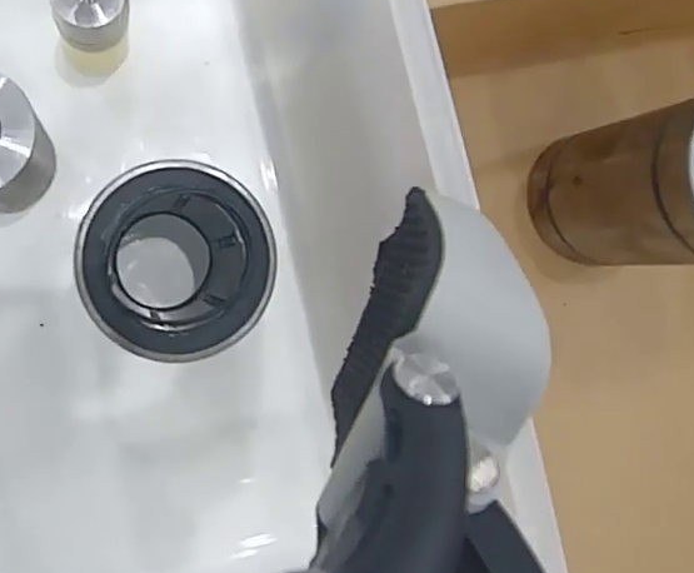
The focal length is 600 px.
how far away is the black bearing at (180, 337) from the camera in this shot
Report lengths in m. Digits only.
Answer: 0.146
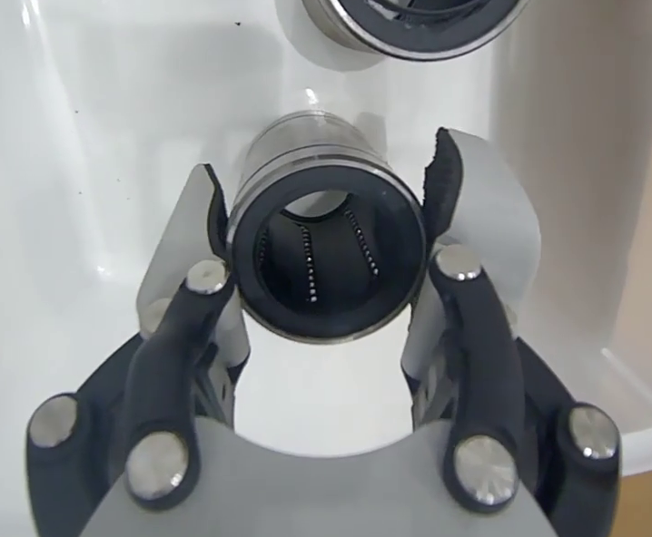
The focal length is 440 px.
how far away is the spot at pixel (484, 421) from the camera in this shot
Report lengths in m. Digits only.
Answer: 0.068
